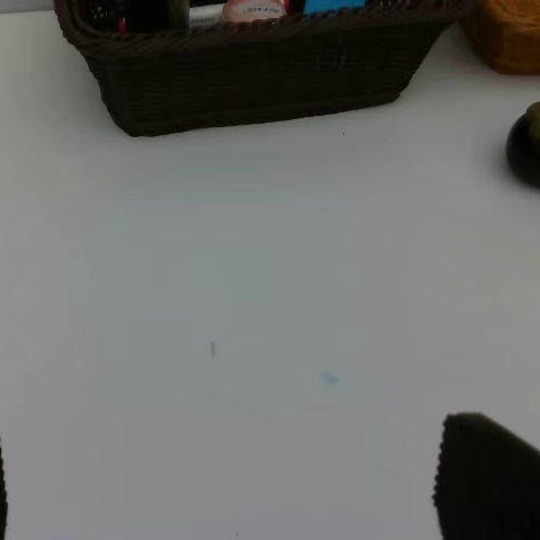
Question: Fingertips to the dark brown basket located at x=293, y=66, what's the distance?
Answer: 40.4 centimetres

